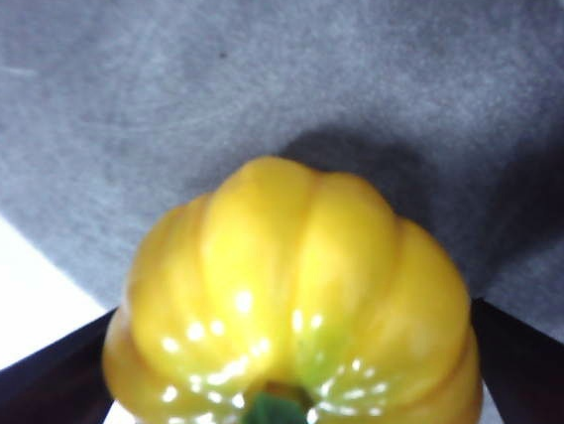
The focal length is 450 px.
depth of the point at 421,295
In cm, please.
8.2 cm
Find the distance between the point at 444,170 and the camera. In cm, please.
11.4 cm
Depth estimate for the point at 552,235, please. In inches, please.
4.5 in
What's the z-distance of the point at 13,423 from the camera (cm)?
8.0 cm
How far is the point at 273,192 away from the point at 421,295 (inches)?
1.3 in
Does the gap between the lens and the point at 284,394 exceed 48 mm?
yes
